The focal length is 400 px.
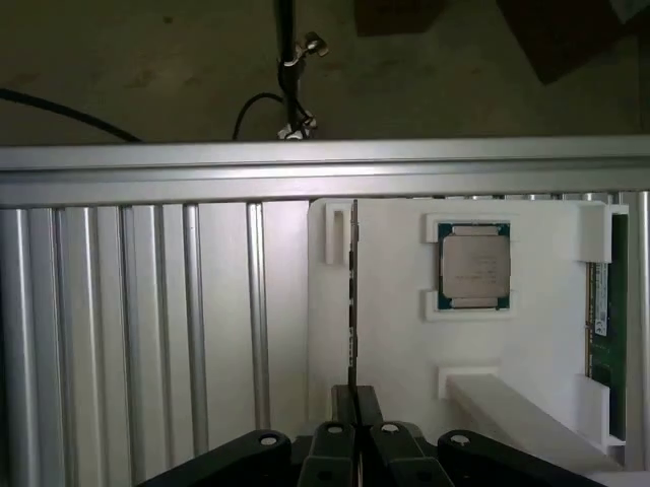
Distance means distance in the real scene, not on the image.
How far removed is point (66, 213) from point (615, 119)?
1424 millimetres

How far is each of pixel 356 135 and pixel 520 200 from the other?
0.90m

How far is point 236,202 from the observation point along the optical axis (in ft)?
0.83

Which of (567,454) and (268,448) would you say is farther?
(567,454)

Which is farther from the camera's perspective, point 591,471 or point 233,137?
point 233,137

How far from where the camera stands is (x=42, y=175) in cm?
24.5

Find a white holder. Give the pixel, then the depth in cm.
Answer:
(396, 335), 25.0 cm

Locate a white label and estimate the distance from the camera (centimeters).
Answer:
[599, 309], 24.8 centimeters

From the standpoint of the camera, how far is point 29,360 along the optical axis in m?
0.24

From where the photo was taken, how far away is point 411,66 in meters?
1.13

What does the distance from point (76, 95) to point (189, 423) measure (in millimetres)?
1132

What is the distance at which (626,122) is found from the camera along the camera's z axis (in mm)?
1170

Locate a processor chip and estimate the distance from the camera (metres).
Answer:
(474, 266), 0.240 metres

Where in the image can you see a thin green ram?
(352, 294)

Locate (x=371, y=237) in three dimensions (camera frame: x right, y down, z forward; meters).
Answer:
(0.029, -0.006, 0.250)

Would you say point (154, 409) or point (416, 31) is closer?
point (154, 409)

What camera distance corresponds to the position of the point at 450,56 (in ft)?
3.73

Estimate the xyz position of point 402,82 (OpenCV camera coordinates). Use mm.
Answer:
(222, -468, 1124)

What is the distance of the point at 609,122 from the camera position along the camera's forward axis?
1166 mm

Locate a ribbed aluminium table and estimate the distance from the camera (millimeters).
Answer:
[152,325], 249 millimeters

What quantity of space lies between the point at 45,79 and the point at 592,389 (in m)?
1.34

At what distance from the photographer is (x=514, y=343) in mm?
254
